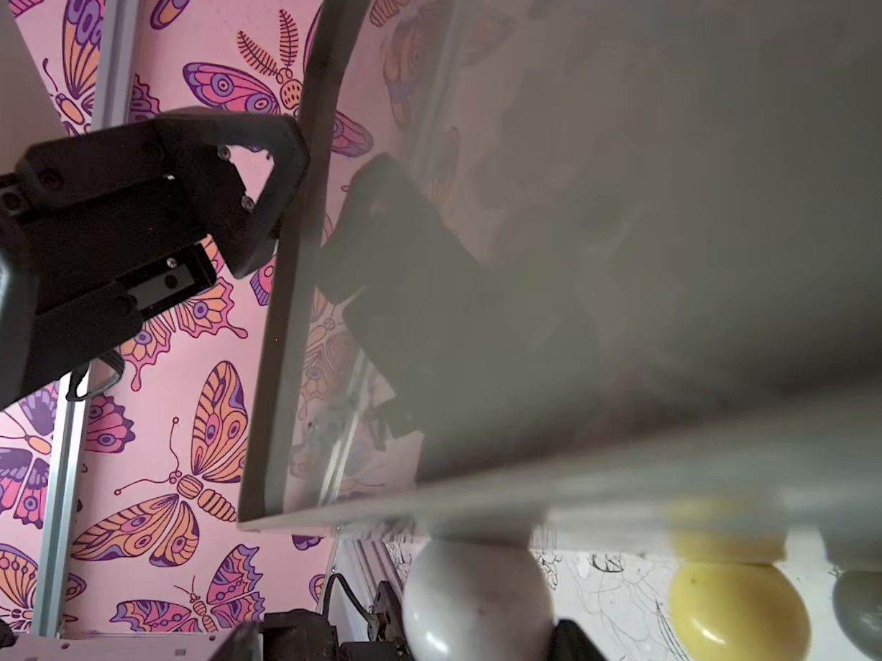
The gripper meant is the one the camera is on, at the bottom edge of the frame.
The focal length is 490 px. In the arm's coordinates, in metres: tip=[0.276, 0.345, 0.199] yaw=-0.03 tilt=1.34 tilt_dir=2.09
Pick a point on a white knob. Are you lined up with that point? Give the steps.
White knob: at (473, 618)
Spot straight below the gripper: (794, 657)
Offset right in the image ≈ 0.025 m (as if seen from straight overhead; perspective puts the point's pixel left of the landing spot)
Offset up in the image ≈ 0.003 m
Image right, in the arm's axes = (cos(yaw), sin(yaw)) = (cos(-0.03), sin(-0.03)) = (1.000, -0.030)
Image up, in the arm's axes = (-sin(yaw), cos(yaw)) = (0.030, 1.000)
Move = offset right * image right + offset up * image up = 0.025 * (1.000, -0.030) + 0.003 * (0.030, 1.000) = (0.025, 0.002) m
Goal = tip + move = (0.276, 0.345) + (0.025, 0.002) = (0.301, 0.347) m
Length of the move = sqrt(0.025^2 + 0.002^2) = 0.025 m
Lined up (within 0.02 m)? 0.025 >= 0.02, so no
